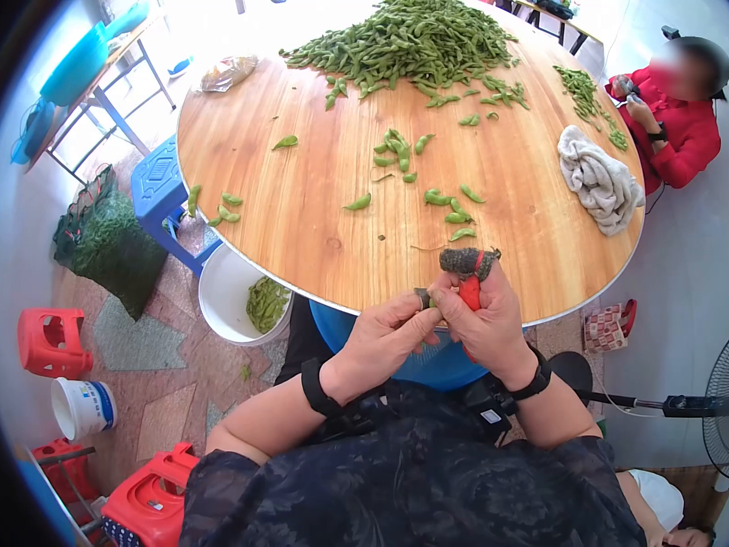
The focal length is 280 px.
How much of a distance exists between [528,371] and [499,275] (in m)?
0.108

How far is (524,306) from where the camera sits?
1.075 ft

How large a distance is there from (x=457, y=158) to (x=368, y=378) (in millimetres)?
335

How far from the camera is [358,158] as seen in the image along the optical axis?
378 mm

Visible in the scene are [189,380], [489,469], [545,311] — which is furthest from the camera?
[189,380]

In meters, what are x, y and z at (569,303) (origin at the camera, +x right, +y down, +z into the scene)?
(0.303, 0.045, 0.331)

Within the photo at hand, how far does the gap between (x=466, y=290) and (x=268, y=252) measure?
0.795ft

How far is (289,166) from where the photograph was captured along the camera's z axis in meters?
0.375

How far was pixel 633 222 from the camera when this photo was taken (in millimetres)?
371

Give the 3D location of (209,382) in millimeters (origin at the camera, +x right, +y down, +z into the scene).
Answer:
(-675, 454, 998)

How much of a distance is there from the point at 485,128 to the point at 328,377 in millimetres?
453

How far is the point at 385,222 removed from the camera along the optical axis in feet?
1.162

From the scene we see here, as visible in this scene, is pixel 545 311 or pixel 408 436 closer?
pixel 408 436

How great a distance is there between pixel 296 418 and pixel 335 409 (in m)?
0.043

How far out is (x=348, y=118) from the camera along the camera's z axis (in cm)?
39.6

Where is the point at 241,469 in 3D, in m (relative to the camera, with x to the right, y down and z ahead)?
(-0.128, 0.188, 0.205)

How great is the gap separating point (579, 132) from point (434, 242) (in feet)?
1.365

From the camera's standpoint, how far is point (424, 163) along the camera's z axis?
0.379 metres

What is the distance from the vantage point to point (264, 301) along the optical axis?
41.57 inches

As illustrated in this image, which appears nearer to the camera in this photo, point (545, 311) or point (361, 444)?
point (361, 444)

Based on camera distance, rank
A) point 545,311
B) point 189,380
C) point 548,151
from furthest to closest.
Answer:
1. point 189,380
2. point 548,151
3. point 545,311

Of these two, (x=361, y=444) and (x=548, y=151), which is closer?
(x=361, y=444)

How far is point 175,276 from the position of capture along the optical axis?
42.92 inches
